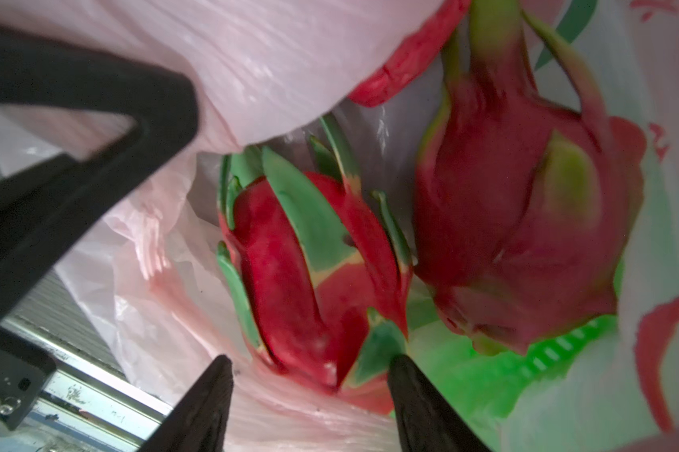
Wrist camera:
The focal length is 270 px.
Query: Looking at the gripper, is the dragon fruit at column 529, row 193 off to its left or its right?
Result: right
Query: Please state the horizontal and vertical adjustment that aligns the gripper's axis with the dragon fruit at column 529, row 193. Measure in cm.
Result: 6.9 centimetres to the right, 5.4 centimetres up.
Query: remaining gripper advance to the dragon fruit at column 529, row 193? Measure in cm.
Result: About 2.0 centimetres.
